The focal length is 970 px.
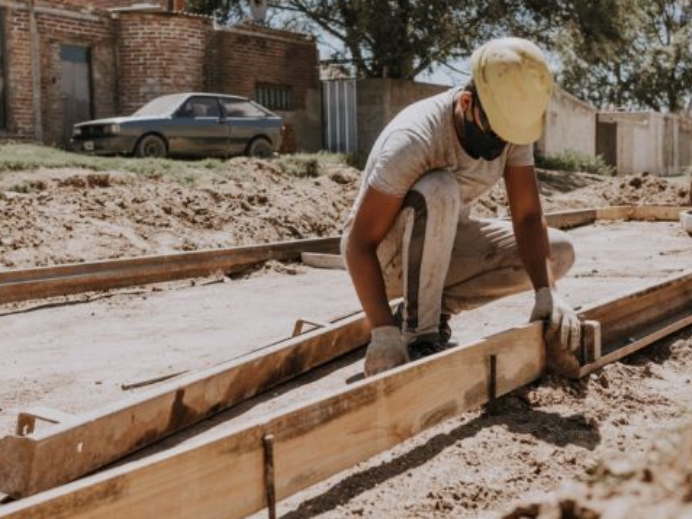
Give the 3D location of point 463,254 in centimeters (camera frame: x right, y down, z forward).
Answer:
(56, -2, 456)

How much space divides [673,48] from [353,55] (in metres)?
20.3

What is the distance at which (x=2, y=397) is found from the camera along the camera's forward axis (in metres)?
4.68

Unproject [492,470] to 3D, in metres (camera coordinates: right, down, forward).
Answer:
(0.51, 0.73, 3.32)

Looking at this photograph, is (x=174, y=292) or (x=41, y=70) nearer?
(x=174, y=292)

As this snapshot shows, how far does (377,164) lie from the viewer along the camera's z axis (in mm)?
3935

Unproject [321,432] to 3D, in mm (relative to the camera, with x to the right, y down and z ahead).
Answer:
(-75, 533, 2967)

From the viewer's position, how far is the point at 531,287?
4646 millimetres

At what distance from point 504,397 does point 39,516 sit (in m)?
2.23

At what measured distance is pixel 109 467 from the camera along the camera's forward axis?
3349 millimetres

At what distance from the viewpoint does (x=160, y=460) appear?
2475 mm

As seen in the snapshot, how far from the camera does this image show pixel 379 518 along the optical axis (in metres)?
2.91

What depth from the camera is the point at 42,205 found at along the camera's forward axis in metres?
10.2

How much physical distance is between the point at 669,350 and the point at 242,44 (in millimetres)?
18185

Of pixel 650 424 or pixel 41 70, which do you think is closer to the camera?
pixel 650 424

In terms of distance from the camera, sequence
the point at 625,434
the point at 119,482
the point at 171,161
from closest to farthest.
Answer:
the point at 119,482 → the point at 625,434 → the point at 171,161

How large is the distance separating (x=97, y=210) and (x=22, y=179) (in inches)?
61.5

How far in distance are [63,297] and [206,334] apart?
81.5 inches

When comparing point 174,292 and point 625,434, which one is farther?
point 174,292

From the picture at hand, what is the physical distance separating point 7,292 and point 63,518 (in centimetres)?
534

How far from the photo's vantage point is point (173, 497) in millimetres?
2520

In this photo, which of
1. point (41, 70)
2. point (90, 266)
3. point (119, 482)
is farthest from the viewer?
point (41, 70)

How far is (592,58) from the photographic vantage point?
2457 cm
